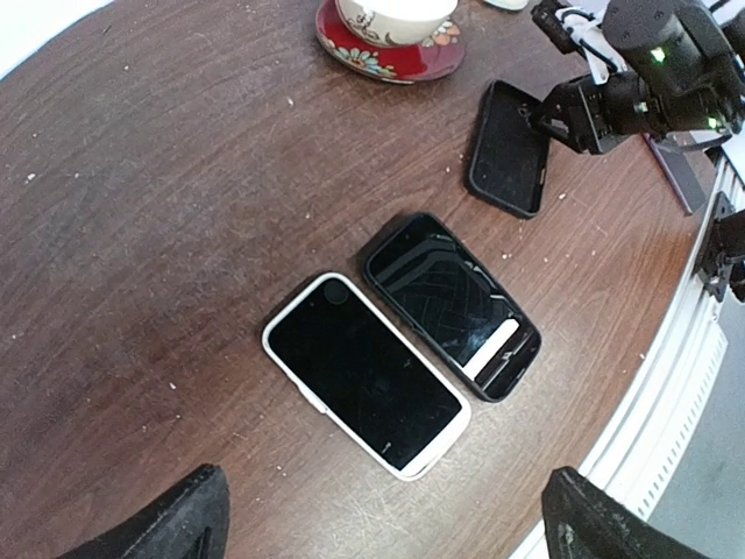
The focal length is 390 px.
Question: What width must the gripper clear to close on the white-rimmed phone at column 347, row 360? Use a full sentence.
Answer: The white-rimmed phone at column 347, row 360 has a width of 8 centimetres.

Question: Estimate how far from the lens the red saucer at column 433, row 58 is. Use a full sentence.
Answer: The range from the camera to the red saucer at column 433, row 58 is 35 centimetres.

